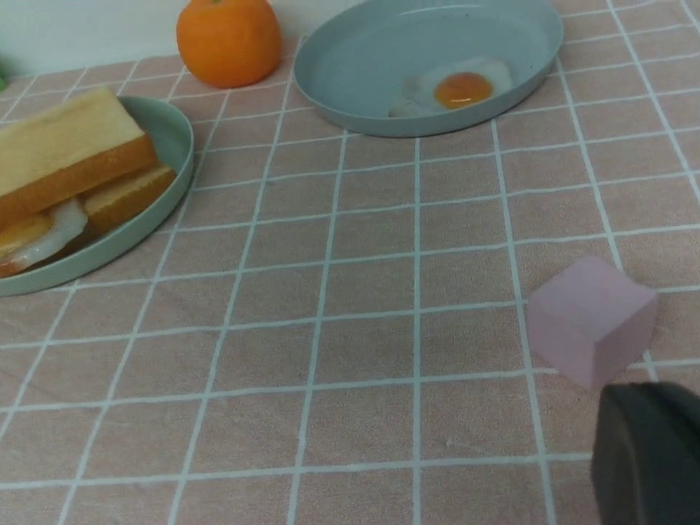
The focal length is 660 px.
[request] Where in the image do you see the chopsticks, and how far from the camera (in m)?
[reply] not found
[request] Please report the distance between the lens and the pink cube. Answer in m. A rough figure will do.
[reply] 0.24
